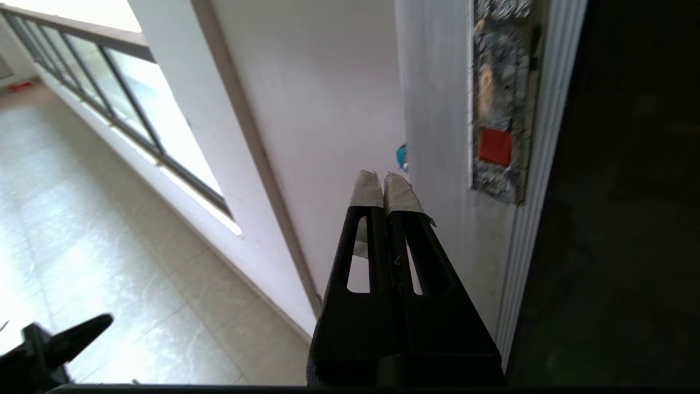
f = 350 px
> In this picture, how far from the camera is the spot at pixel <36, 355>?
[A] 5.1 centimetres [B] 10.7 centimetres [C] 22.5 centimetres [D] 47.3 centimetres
[D]
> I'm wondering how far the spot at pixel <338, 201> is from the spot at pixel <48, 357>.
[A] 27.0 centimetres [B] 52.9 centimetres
[B]
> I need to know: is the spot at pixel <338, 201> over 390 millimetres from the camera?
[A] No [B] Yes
[B]
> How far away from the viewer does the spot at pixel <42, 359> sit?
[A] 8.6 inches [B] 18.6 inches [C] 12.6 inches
[B]
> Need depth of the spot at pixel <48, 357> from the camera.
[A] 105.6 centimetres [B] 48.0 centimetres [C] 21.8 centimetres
[B]
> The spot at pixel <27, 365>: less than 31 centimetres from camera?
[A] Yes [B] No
[B]
